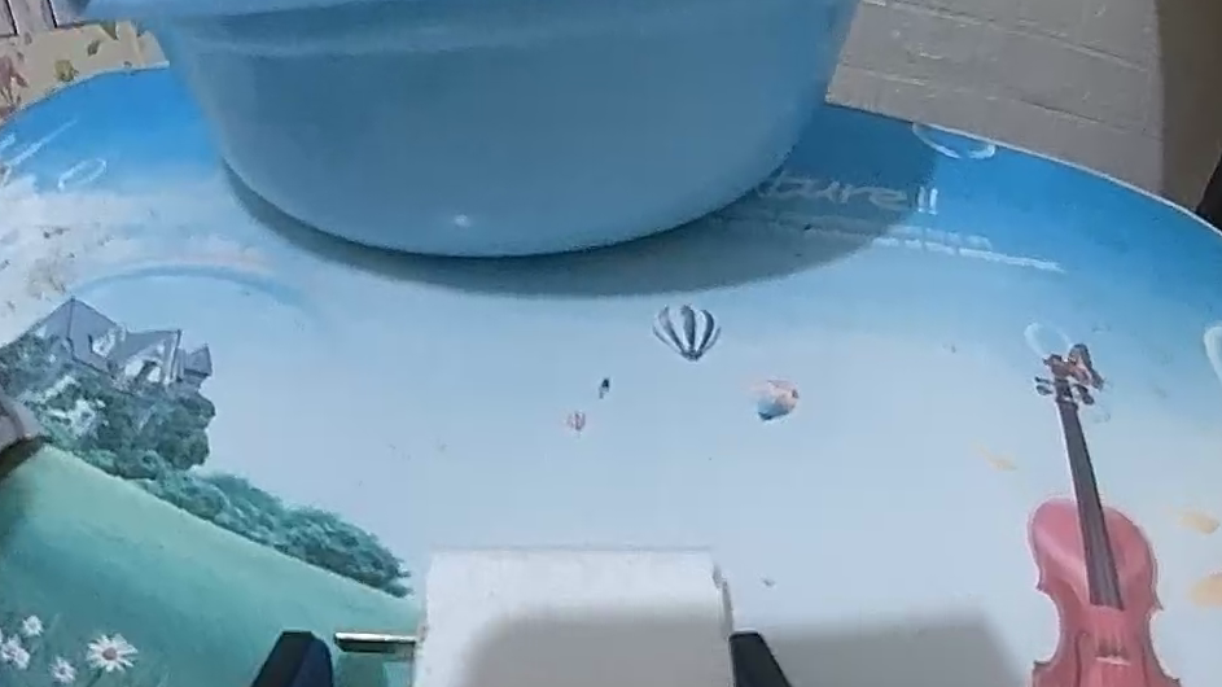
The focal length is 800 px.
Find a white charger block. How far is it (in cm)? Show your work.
Location: (569, 677)
Edges: (412, 683), (732, 683)
Apparent span = 732 - 412 = 320 px
Physical span ≈ 4.4 cm
Distance = focal length * physical span / apparent span = 800 * 4.4 / 320 = 11.0 cm
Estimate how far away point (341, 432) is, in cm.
17.2
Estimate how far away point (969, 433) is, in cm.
16.3
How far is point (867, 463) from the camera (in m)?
0.159
